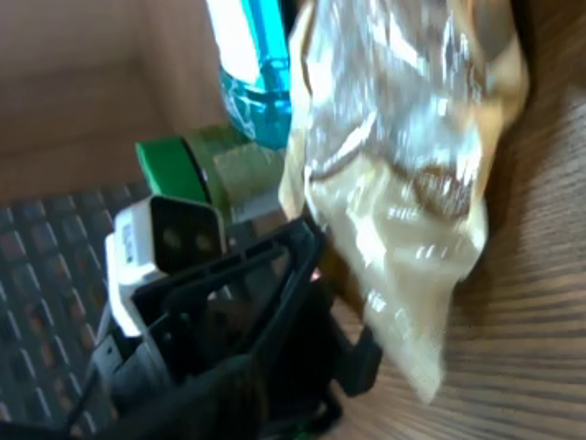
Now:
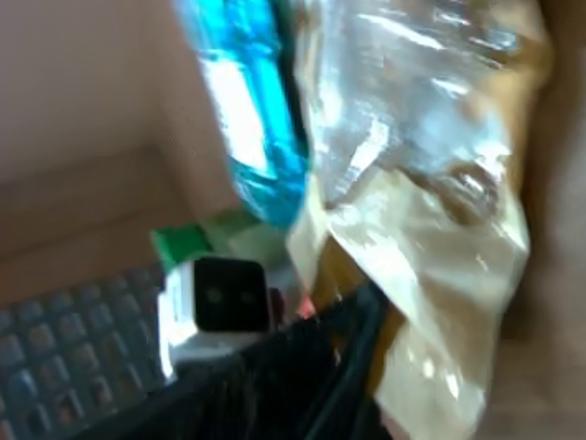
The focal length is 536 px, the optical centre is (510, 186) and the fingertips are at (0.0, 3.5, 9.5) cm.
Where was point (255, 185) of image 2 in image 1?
[246, 101]
